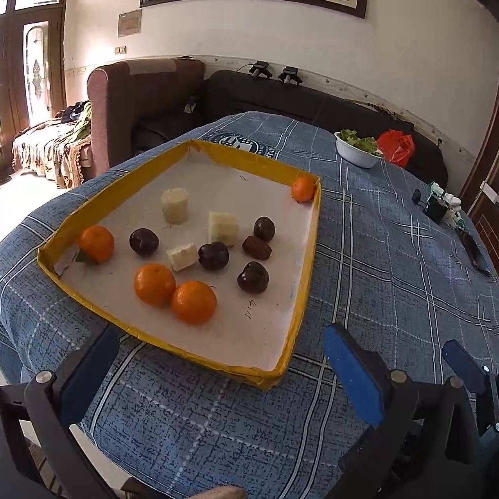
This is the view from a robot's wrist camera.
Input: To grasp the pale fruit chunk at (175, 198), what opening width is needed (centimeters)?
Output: 3.0
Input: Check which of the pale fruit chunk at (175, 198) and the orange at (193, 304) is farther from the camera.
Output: pale fruit chunk
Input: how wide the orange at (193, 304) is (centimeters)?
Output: 3.5
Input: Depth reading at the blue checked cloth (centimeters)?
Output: 26.7
